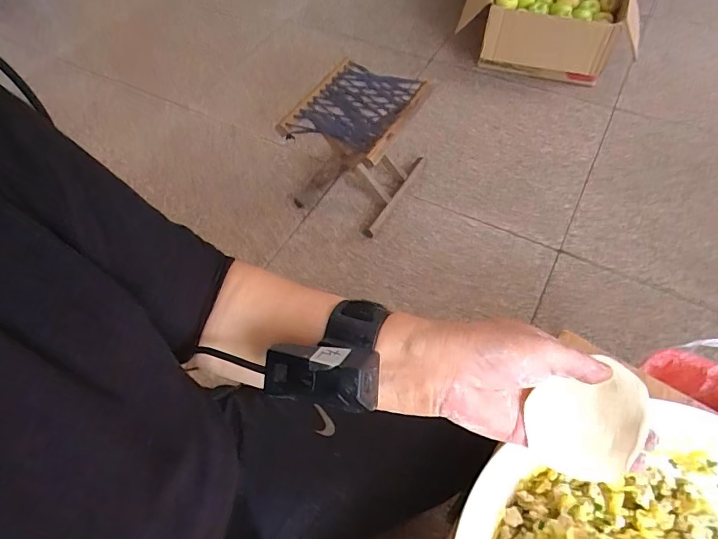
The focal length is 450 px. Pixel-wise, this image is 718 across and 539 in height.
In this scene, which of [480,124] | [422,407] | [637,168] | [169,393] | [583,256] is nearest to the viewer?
[169,393]

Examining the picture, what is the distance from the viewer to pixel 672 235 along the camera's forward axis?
1.112 meters

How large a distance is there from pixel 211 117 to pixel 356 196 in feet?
2.182

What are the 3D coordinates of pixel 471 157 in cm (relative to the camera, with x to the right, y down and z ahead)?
(33.0, -32.8, 132.1)

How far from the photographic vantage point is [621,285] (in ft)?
3.457

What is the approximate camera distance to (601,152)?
1302mm

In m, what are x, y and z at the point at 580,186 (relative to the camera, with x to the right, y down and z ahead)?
(0.600, -0.224, 1.226)

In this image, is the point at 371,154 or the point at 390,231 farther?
the point at 390,231

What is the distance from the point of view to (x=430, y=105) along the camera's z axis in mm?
1425

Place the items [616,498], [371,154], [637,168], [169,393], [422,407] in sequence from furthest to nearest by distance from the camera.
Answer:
[637,168], [371,154], [616,498], [422,407], [169,393]

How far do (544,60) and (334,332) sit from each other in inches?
57.50

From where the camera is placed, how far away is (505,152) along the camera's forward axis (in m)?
1.324

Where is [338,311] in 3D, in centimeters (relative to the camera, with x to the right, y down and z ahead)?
(-1.4, 2.8, 30.1)

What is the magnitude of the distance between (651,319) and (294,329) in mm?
998

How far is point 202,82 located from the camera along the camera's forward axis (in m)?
1.666

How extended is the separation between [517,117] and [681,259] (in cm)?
60.5

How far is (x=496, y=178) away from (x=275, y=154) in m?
0.658

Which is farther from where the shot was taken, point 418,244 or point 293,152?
point 293,152

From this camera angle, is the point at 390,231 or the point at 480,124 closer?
the point at 390,231

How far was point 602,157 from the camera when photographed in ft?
4.228

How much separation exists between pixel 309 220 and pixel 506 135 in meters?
0.657

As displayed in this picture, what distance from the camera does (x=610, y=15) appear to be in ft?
4.651

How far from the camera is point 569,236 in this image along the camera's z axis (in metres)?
1.122
